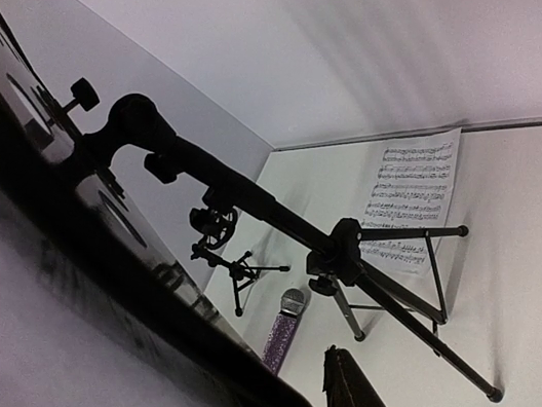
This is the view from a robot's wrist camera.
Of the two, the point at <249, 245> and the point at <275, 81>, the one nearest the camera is the point at <275, 81>.
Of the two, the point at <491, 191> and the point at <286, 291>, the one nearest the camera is the point at <491, 191>.
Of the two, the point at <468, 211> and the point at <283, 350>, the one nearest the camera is the point at <468, 211>.
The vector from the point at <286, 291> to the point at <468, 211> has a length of 38.7 cm.
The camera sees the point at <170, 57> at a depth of 88.7 cm.
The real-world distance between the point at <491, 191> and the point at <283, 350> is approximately 49.5 cm.
